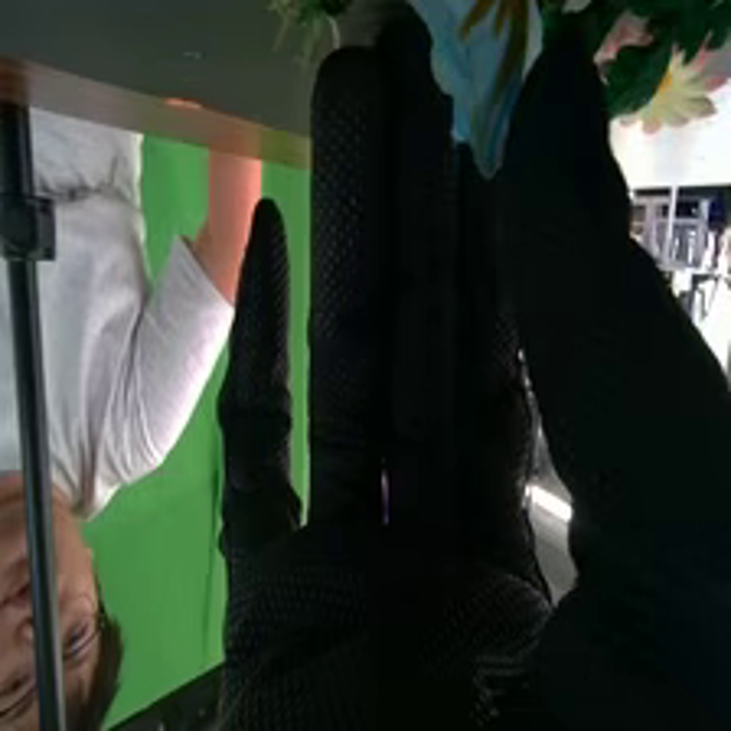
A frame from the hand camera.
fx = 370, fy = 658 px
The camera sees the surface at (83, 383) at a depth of fifty-seven centimetres.
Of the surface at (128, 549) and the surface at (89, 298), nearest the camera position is the surface at (89, 298).
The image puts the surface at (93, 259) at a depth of fifty-seven centimetres.
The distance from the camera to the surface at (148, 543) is one hundred twenty-nine centimetres.
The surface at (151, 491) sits one hundred twenty-seven centimetres from the camera.
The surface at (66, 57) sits twenty centimetres from the camera.
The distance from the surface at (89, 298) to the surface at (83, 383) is eight centimetres.
